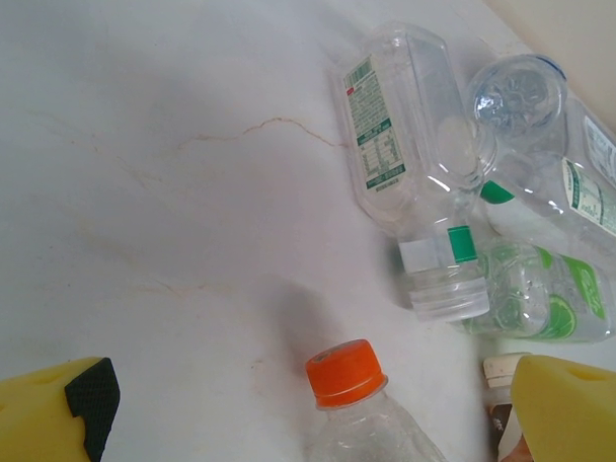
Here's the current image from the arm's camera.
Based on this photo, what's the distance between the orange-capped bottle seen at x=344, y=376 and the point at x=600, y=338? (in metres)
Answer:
0.207 m
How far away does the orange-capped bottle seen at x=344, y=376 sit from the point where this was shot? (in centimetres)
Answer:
15.7 cm
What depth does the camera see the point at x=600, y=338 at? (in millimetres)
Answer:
261 mm
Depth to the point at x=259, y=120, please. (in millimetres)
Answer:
212 mm
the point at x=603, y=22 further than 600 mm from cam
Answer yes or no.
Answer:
No
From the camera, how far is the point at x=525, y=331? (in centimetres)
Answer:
22.2 cm
